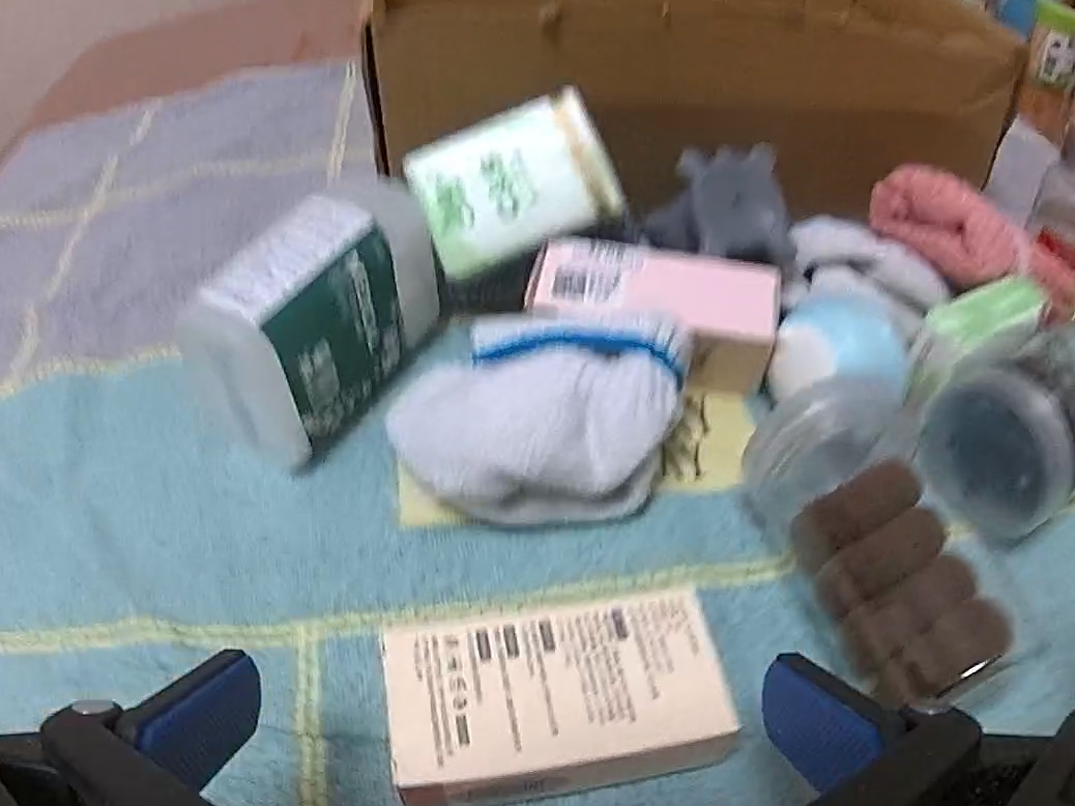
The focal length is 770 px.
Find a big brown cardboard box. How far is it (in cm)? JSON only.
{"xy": [703, 34], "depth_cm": 24.7}
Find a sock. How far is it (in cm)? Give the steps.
Position in the image: (553, 427)
Endpoints: (386, 422), (674, 419)
Size in pixels = √((674 − 386)² + (422 − 419)²) = 288 px
Real size ≈ 8.5 cm
Depth = focal length × real size ÷ size in pixels = 770 × 8.5 ÷ 288 = 22.7 cm
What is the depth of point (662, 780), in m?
0.181
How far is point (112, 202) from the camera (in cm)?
37.7
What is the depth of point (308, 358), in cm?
22.4
